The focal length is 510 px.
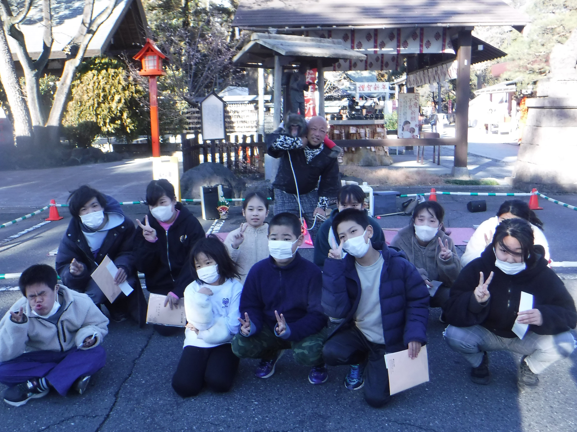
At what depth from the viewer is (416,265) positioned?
4.02 m

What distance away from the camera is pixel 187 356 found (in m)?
3.19

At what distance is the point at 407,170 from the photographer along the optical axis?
492 inches

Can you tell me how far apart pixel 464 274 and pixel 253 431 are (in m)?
1.55

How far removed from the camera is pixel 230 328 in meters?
3.28

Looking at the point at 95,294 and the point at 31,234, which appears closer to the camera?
the point at 95,294

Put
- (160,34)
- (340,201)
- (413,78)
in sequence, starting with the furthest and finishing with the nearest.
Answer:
(160,34) > (413,78) > (340,201)

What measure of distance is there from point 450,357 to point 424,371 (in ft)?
2.40

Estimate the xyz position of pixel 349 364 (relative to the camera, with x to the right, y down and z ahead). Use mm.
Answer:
(376, 907, 3129)

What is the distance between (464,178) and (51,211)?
312 inches

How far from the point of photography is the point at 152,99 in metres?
9.03

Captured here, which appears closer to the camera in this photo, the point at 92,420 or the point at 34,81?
the point at 92,420

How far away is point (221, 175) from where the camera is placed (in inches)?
364

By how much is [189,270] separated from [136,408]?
1.12m

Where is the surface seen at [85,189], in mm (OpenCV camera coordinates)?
(-1541, -198, 3894)

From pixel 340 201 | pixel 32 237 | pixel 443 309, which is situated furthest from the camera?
pixel 32 237

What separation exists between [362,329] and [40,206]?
24.8 feet

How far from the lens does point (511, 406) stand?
2948 mm

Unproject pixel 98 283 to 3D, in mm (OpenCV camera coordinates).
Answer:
(-1410, 506, 3804)

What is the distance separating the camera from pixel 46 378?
3.07 m

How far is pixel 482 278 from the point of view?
9.65ft

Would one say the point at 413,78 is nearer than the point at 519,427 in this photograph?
No

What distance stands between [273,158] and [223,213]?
6.43 ft
